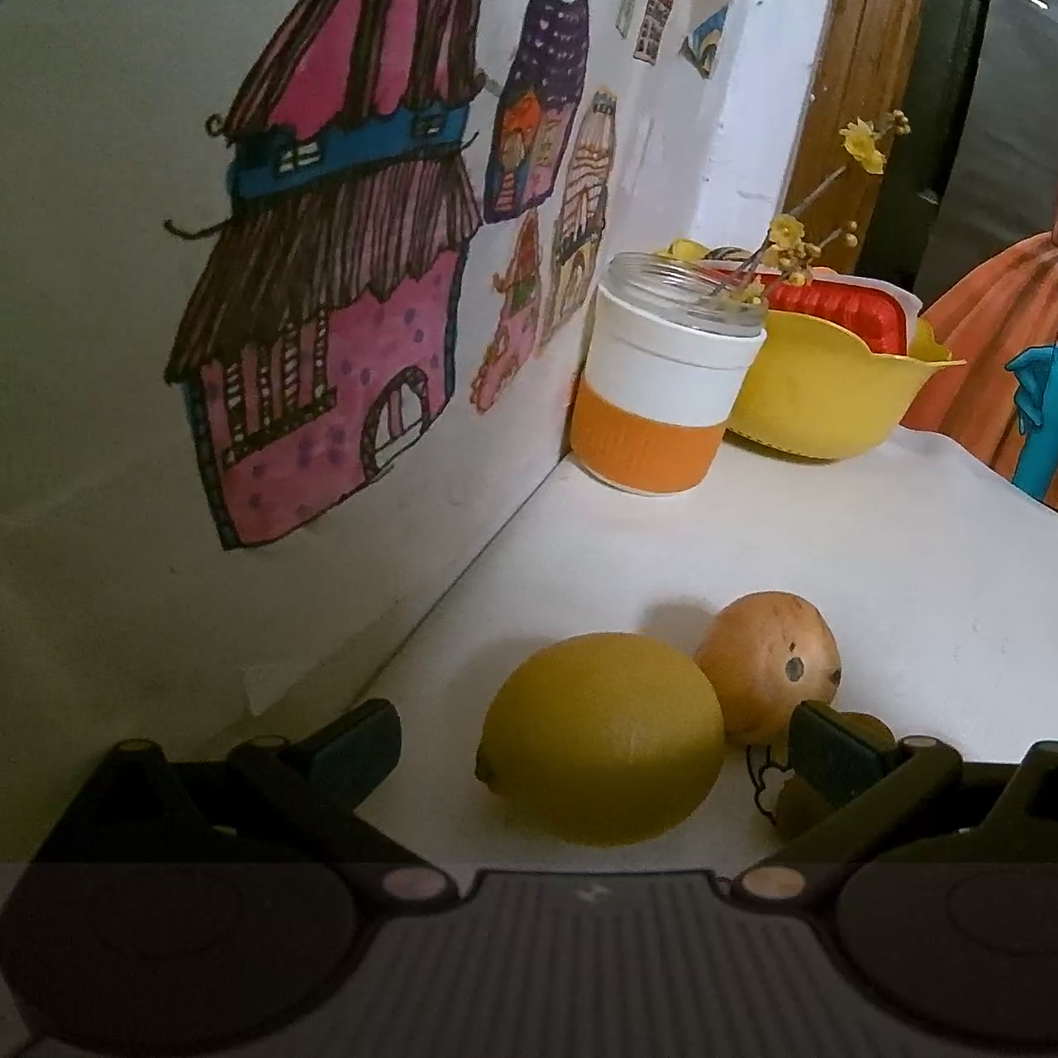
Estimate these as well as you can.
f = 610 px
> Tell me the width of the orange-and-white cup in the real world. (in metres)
about 0.076 m
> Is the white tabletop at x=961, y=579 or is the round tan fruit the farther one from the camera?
the white tabletop
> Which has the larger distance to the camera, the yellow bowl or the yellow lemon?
the yellow bowl
